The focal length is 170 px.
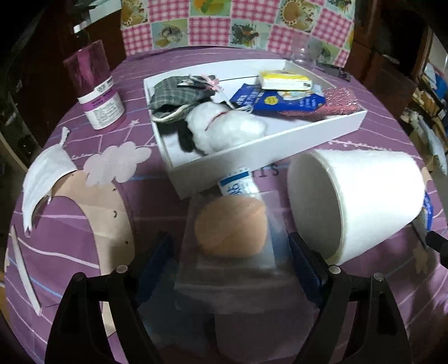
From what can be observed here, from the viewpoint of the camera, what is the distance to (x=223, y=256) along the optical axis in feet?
0.334

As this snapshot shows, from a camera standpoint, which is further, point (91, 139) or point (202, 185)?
point (91, 139)

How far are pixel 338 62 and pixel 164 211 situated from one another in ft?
2.251

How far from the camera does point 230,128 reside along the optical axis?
12.3 centimetres

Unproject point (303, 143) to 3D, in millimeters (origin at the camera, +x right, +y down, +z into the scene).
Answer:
(72, -43, 150)

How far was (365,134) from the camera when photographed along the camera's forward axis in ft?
0.658

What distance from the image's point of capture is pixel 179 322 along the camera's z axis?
0.087 m

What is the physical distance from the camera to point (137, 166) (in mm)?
154

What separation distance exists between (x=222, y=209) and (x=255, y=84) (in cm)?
22.1

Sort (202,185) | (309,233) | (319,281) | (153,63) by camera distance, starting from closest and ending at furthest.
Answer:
(319,281)
(309,233)
(202,185)
(153,63)

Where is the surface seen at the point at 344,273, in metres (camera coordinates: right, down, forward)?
(0.057, 0.042, 0.062)

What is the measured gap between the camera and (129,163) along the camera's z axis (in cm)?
15.6

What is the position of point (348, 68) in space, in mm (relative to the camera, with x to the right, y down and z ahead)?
(445, -441, 398)

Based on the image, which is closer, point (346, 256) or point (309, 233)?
point (346, 256)

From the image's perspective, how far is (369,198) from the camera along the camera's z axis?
7.3cm

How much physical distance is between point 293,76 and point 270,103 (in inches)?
2.47

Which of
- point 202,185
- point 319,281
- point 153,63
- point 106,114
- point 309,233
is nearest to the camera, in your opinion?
point 319,281

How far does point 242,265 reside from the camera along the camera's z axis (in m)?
0.098

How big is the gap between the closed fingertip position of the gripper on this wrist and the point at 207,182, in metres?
0.042

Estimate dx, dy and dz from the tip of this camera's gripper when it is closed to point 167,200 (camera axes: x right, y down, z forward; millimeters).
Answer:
(-50, -25, 6)

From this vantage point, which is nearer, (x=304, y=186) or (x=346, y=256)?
(x=346, y=256)

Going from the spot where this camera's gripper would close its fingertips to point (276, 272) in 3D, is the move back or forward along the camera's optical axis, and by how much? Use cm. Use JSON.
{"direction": "back", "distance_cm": 3.8}

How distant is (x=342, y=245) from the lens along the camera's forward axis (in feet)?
0.240

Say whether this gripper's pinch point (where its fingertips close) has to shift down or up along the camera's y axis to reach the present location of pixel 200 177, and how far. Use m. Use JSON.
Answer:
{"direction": "up", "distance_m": 0.042}

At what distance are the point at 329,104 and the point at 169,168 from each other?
7.07 inches

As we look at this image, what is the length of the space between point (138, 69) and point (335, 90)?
1.490ft

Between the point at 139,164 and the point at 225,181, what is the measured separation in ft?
0.303
